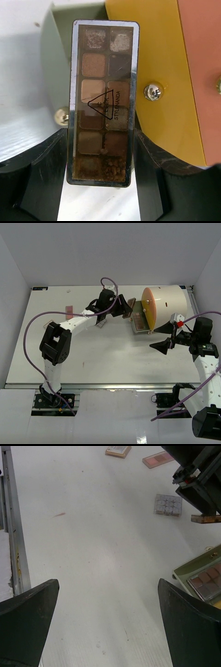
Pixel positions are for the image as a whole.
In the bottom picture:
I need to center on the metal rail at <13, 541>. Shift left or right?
left
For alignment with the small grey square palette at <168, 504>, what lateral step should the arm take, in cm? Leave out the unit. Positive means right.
14.3
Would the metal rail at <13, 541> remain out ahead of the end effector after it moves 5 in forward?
yep
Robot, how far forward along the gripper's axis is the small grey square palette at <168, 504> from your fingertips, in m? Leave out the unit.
0.350
